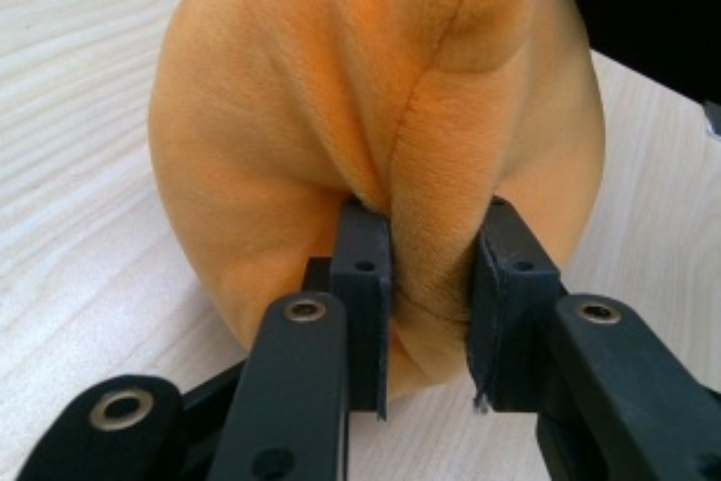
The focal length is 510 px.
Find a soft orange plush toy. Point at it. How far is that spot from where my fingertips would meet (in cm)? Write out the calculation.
Where the fingertips would meet: pixel (423, 241), depth ≈ 11.4 cm
Soft orange plush toy: pixel (378, 74), depth ≈ 7.5 cm
Forward = object depth - fingertip depth = 7.5 - 11.4 = -3.9 cm
Right of the fingertips ≈ -1.0 cm
Down from the fingertips ≈ -2.7 cm
Distance = √(forward² + right² + down²) = √((-3.9)² + (-1.0)² + (-2.7)²) = 4.8 cm
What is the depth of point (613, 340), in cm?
6.5
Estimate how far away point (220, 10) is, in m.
0.083
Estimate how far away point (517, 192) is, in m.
0.101
